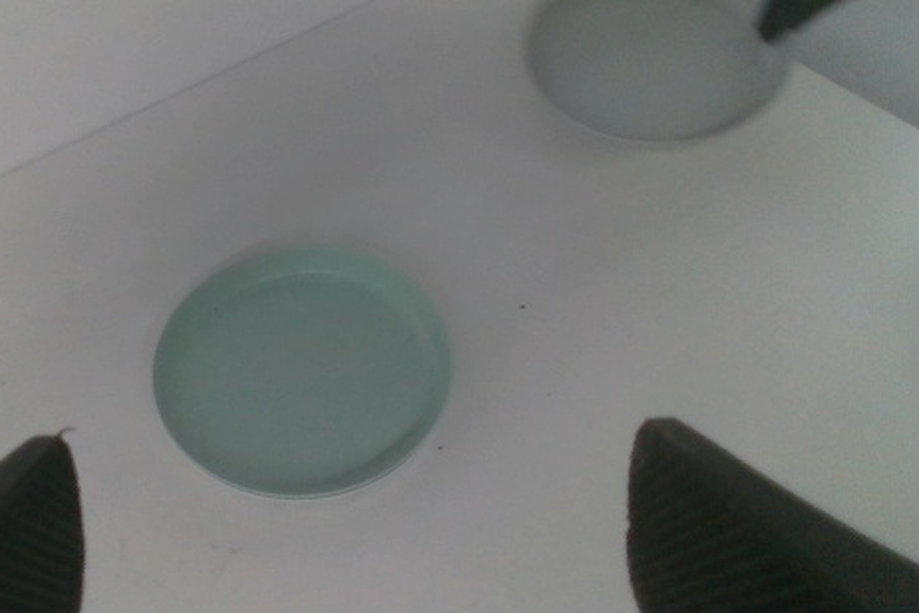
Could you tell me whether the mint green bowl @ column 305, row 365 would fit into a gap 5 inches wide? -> No.
